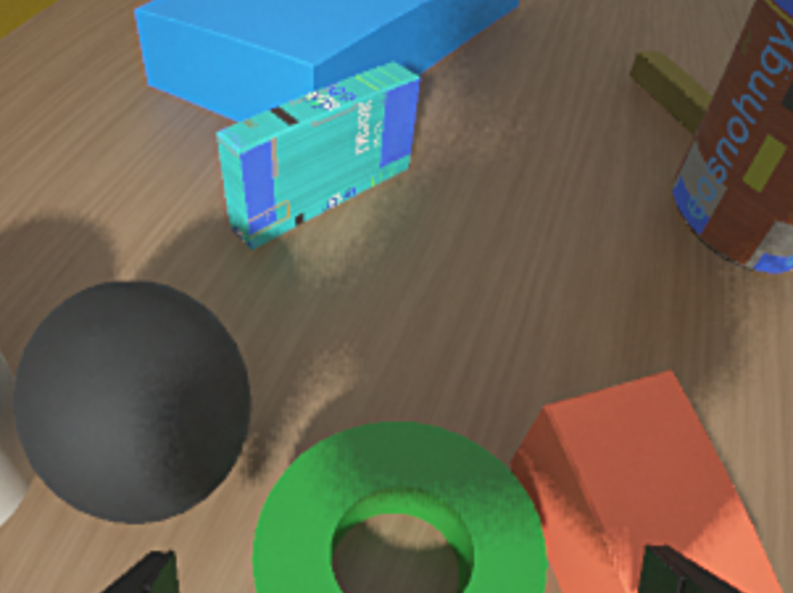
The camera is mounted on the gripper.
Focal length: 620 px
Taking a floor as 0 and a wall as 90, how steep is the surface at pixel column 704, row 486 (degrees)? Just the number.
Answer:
0
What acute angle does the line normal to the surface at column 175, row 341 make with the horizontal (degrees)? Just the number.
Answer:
55
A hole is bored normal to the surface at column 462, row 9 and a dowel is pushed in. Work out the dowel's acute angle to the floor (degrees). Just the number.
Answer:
0
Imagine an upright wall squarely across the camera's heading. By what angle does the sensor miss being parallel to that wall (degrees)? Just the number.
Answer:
51
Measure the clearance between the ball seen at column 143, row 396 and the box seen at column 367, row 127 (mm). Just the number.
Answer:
48
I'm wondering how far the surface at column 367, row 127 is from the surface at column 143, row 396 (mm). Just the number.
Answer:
126
